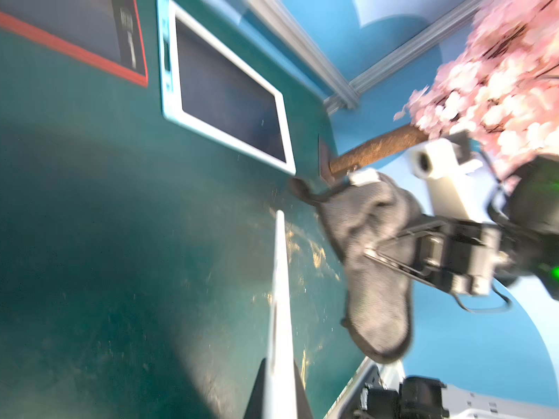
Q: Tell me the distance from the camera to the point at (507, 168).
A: About 44.4 cm.
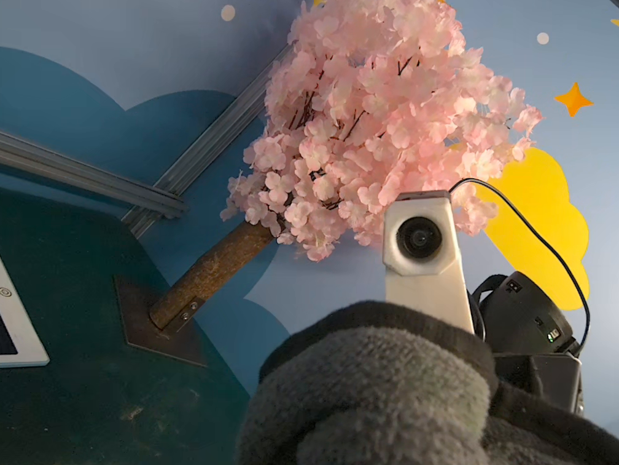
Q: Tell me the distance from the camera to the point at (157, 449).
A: About 50.9 cm.
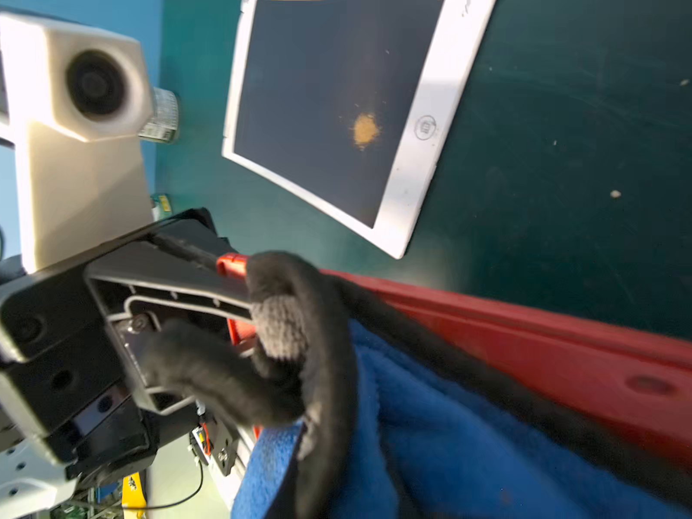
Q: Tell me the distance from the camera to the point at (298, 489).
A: About 5.5 cm.
